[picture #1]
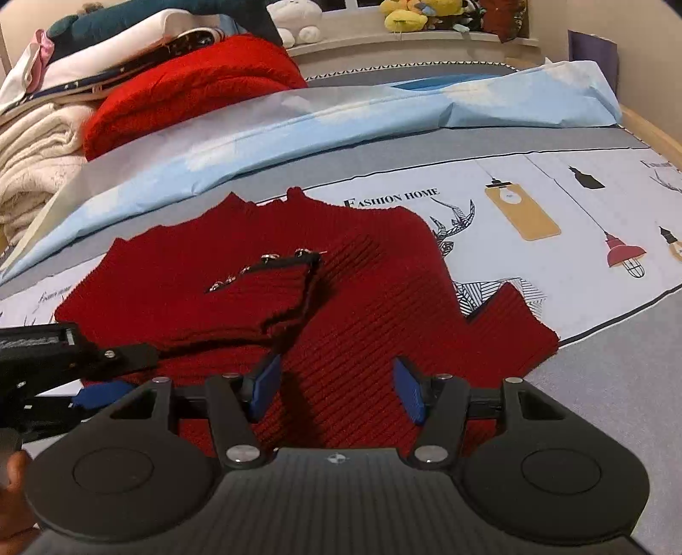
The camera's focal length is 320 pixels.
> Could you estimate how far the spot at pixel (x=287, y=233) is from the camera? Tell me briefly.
356 mm or so.
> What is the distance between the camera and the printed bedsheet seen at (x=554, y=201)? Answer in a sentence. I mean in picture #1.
It's roughly 344 mm from the lens.
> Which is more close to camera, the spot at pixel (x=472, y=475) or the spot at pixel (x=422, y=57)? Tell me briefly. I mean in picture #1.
The spot at pixel (x=472, y=475), I think.
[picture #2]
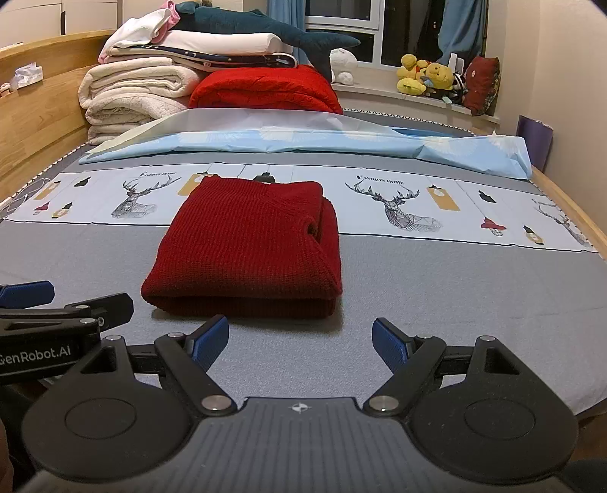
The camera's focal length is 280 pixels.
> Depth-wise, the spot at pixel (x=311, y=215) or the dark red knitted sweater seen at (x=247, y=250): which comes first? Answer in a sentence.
That would be the dark red knitted sweater seen at (x=247, y=250).
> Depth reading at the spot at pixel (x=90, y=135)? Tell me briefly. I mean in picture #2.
Approximately 991 mm.
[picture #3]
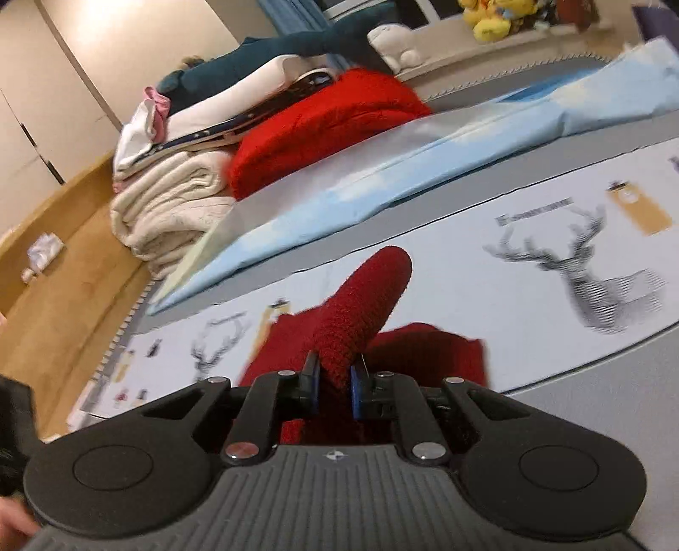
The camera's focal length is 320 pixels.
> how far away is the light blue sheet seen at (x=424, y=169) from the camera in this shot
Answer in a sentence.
It's roughly 625 mm from the lens.
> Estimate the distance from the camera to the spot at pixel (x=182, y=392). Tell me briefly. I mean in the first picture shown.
Maybe 85 mm.
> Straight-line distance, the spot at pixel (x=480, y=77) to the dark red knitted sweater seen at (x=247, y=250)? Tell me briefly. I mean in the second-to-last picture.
Estimated: 1671 mm.
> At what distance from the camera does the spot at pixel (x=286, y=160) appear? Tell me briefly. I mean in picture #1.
537 mm from the camera.
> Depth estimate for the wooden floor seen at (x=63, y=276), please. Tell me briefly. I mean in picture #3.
Roughly 862 mm from the viewpoint.
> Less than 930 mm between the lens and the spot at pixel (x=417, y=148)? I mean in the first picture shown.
yep
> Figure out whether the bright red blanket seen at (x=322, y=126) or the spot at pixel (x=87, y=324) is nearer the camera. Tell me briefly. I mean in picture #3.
the bright red blanket seen at (x=322, y=126)
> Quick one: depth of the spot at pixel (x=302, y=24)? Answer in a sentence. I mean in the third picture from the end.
That's 885 mm.
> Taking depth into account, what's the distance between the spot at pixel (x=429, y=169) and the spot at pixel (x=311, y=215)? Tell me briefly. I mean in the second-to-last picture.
roughly 599 mm
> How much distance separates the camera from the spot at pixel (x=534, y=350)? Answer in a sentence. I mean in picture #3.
I'd say 271 mm.
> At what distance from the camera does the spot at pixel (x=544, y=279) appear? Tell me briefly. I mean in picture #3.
Looks like 318 mm.
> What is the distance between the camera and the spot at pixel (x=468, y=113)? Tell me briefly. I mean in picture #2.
1267 mm or so.
